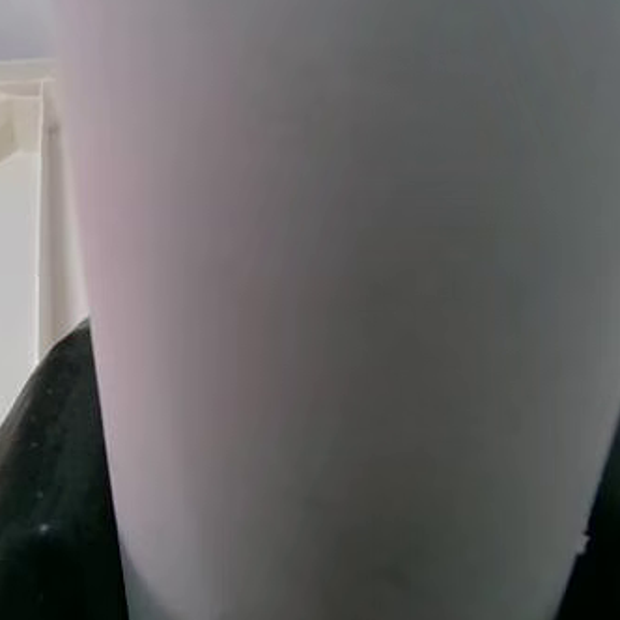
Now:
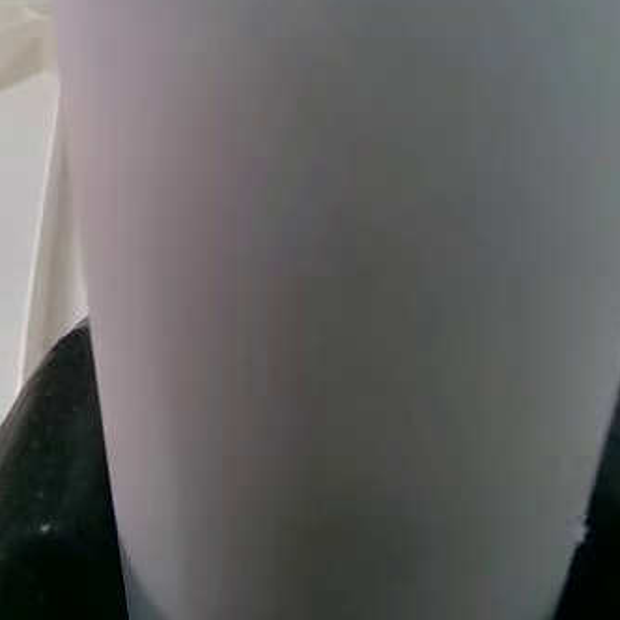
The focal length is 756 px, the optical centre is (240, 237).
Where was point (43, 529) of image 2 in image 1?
on the gripper
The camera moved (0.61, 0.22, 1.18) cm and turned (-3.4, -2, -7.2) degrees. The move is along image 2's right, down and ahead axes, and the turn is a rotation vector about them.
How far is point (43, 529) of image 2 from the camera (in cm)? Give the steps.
Same point in image 1: it moves with the camera, so can't triangulate
Estimated depth ≈ 5.6 cm
